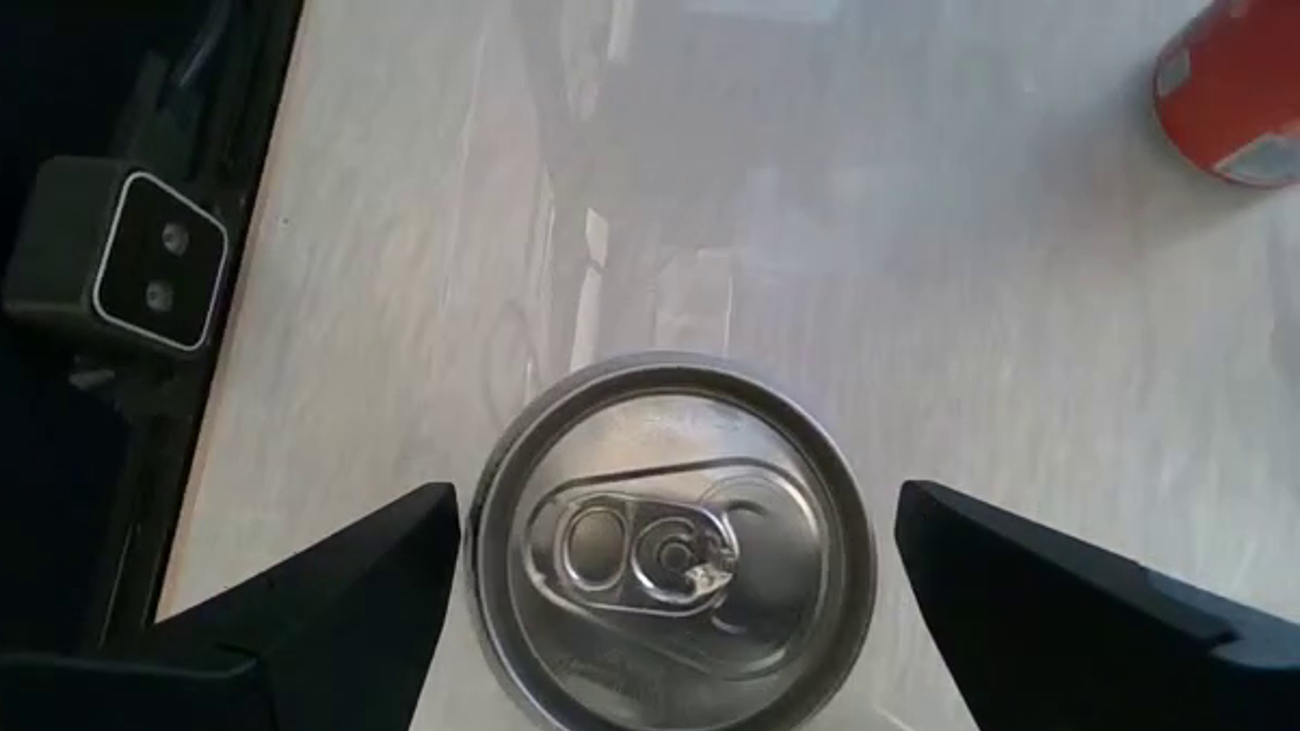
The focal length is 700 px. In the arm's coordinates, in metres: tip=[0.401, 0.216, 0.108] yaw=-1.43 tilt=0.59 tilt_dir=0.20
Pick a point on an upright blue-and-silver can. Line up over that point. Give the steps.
Upright blue-and-silver can: at (673, 546)
Going straight down, the gripper lands at: (687, 509)
Offset right in the image: about -0.003 m
Offset up in the image: about -0.006 m
Image right, in the arm's axes = (cos(yaw), sin(yaw)) = (cos(-1.43), sin(-1.43)) = (0.140, -0.990)
Image up, in the arm's axes = (-sin(yaw), cos(yaw)) = (0.990, 0.140)
Move = offset right * image right + offset up * image up = -0.003 * (0.140, -0.990) + (-0.006) * (0.990, 0.140) = (-0.006, 0.002) m
New position = tip + move = (0.401, 0.216) + (-0.006, 0.002) = (0.395, 0.218) m
Distance to move = sqrt((-0.006)^2 + 0.002^2) = 0.006 m
Lined up before moving (within 0.02 m)? 0.006 < 0.02, so yes
